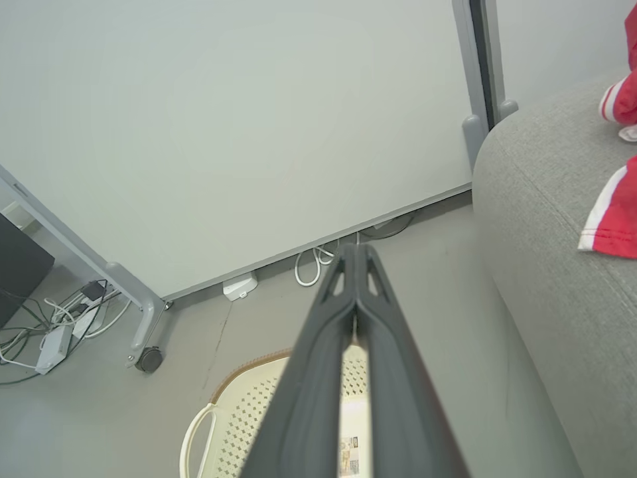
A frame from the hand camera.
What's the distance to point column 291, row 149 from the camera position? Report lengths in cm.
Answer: 70.1 cm
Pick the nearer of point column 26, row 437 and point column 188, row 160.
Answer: Point column 188, row 160
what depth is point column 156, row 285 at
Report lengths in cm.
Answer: 95.8 cm
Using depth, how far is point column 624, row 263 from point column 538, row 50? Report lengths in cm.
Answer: 57.2 cm
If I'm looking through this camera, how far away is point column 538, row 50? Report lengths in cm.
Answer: 56.5 cm
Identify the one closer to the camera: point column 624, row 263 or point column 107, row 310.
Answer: Point column 624, row 263
